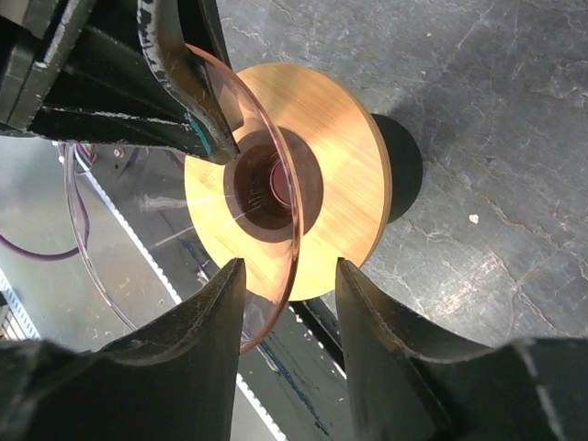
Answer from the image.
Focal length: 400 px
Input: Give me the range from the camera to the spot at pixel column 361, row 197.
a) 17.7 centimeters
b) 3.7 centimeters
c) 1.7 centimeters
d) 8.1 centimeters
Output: a)
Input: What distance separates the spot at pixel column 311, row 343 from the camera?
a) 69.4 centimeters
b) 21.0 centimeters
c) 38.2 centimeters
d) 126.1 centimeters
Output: c)
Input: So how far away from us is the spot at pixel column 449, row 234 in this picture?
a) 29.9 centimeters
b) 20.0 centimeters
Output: a)
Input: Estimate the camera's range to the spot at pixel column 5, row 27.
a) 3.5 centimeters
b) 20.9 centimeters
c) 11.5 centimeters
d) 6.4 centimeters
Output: c)
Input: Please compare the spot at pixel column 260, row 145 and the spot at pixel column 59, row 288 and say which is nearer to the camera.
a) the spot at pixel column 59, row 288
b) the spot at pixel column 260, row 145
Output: b)
